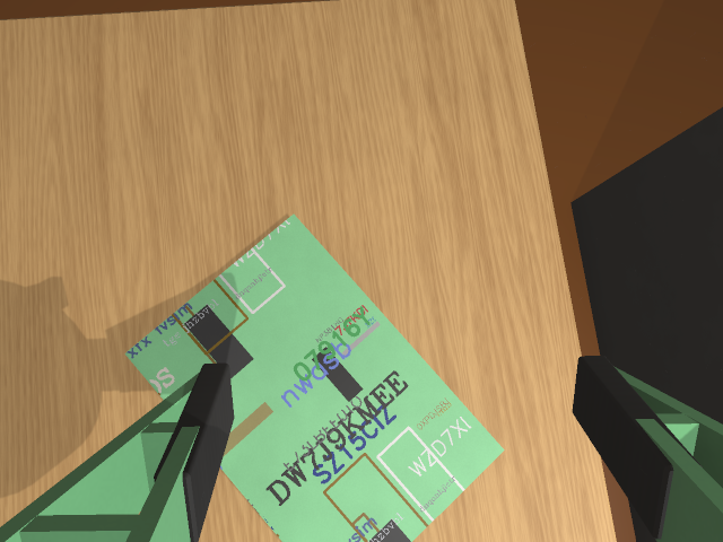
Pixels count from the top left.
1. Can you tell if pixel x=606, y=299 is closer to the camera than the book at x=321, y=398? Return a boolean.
false
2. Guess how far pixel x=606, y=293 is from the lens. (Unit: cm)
Approximately 100.4 cm.
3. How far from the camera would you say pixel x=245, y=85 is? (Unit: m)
Somewhere near 0.379 m.
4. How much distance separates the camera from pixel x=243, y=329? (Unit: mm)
Roughly 339 mm from the viewpoint.
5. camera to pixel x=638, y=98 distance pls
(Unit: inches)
It's about 44.9 in away.
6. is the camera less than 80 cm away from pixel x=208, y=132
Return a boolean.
true
